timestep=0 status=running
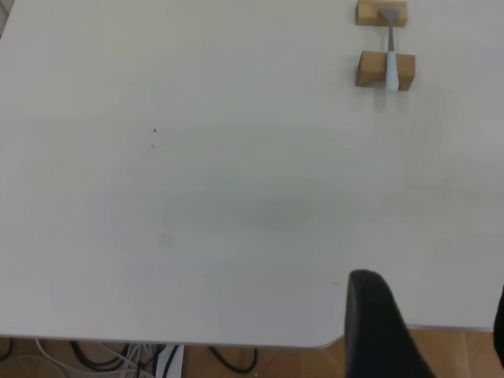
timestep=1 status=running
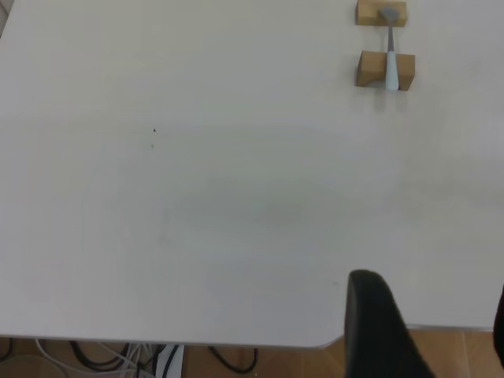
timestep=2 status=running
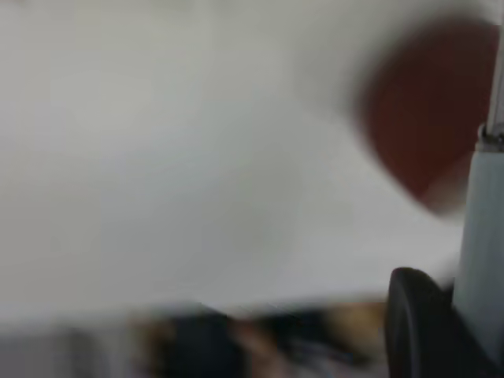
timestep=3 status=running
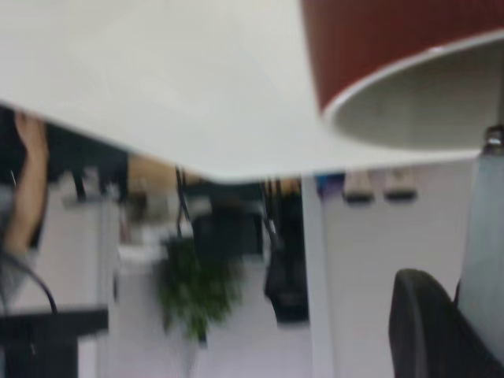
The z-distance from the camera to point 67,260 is 173.0 centimetres.
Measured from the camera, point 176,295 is 423.6 centimetres away.
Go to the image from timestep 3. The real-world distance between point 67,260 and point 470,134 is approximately 175.4 centimetres.
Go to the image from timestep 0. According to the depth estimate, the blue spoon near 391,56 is 54.4 centimetres from the camera.
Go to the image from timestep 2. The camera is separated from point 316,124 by 32.2 centimetres.
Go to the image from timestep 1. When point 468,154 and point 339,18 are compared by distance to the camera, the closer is point 468,154.
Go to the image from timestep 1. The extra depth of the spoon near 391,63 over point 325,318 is 7.8 centimetres.
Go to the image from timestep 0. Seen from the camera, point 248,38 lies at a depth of 60.7 centimetres.
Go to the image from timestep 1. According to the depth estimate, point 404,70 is 54.2 centimetres from the camera.
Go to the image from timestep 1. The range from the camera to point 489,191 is 51.2 centimetres.
